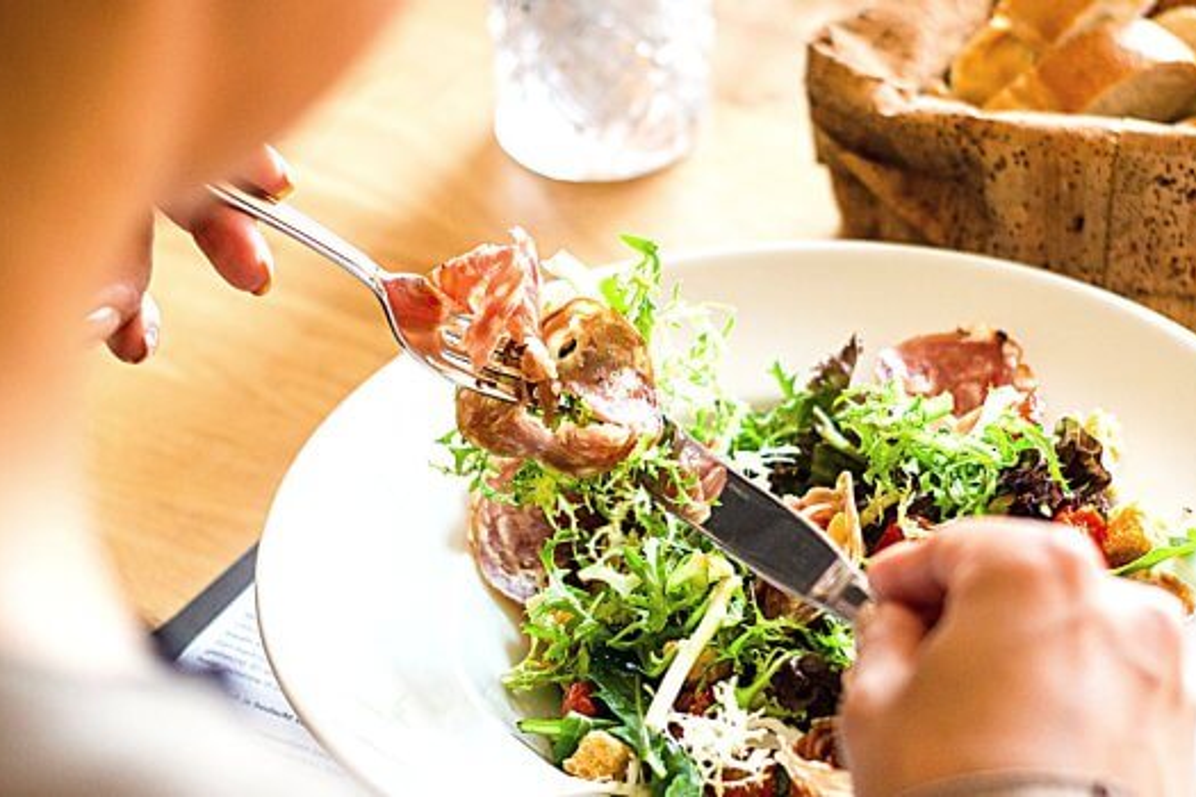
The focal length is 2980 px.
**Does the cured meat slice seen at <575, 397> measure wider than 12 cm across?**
No

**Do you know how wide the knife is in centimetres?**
1.8 cm

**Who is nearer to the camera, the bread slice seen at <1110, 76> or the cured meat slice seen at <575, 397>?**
The cured meat slice

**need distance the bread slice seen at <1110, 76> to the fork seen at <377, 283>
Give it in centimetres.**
28.3 cm

